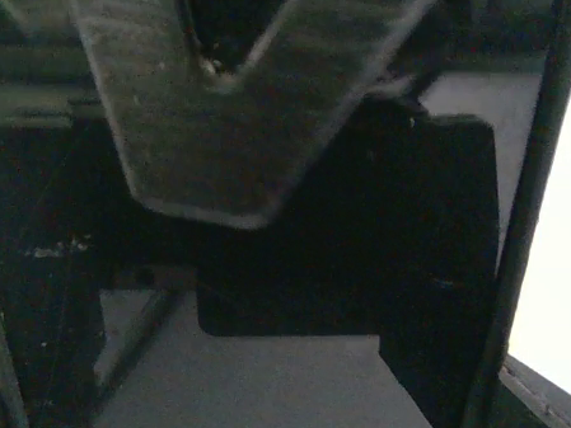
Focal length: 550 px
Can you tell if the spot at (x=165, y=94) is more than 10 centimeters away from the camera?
No.
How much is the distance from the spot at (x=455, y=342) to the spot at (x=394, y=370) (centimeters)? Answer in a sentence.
As the crow flies, the spot at (x=455, y=342) to the spot at (x=394, y=370) is 0.9 centimeters.
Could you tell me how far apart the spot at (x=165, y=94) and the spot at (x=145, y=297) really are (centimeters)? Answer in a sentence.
The spot at (x=145, y=297) lies at a distance from the spot at (x=165, y=94) of about 2.7 centimeters.
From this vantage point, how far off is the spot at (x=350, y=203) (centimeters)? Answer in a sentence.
The camera's distance to the spot at (x=350, y=203) comes out to 6.8 centimeters.
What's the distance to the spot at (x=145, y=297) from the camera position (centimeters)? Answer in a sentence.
From the viewpoint of this photo, the spot at (x=145, y=297) is 7.1 centimeters away.
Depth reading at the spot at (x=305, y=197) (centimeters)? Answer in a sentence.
The depth of the spot at (x=305, y=197) is 6.7 centimeters.
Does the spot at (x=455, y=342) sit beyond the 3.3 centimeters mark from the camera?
Yes.
